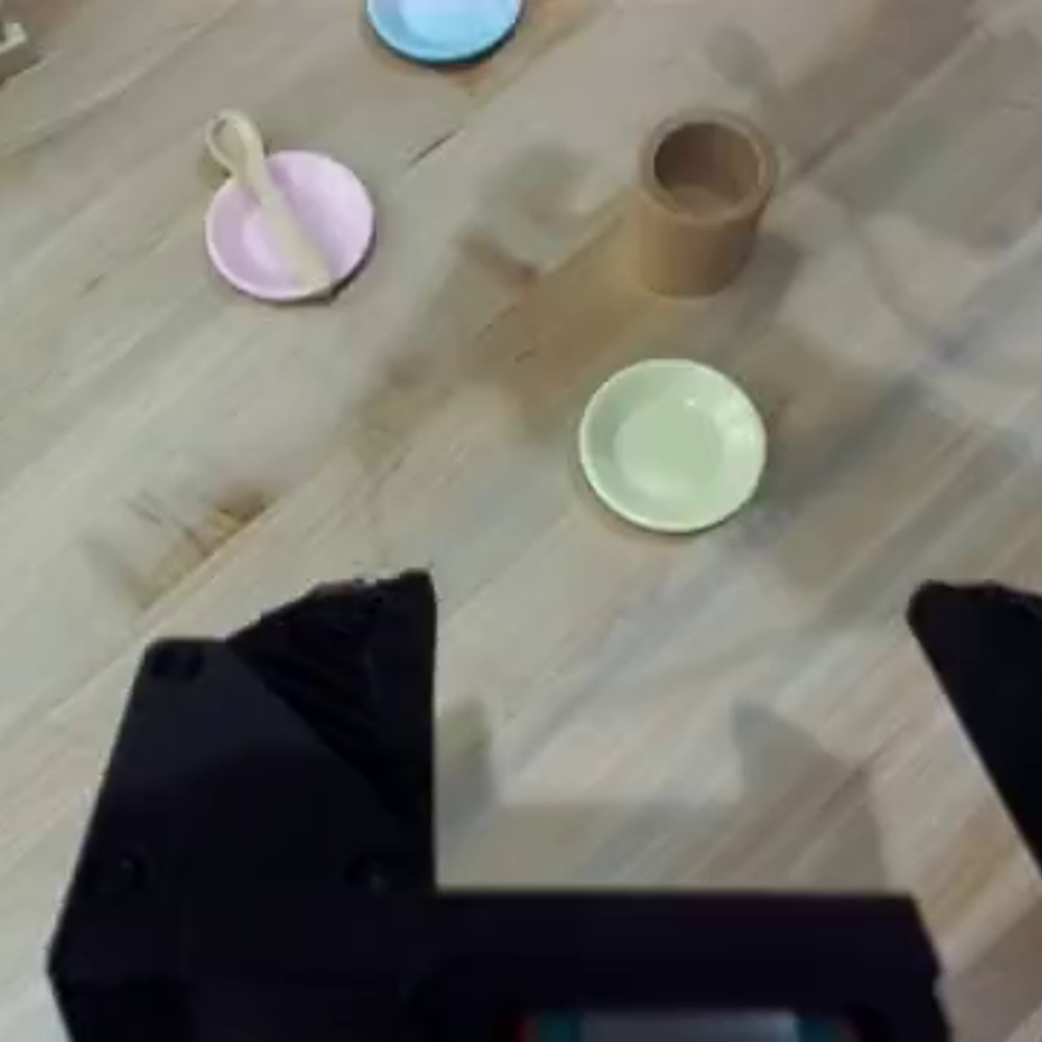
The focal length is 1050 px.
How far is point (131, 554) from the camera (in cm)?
46.3
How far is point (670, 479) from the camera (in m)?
0.46
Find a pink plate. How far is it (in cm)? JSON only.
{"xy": [325, 192], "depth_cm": 50.3}
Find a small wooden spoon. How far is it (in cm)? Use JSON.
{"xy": [235, 146], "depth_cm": 51.1}
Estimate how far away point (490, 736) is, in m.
0.43
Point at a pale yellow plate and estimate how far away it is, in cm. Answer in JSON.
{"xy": [672, 432], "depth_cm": 46.1}
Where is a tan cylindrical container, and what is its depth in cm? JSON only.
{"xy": [713, 160], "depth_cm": 46.1}
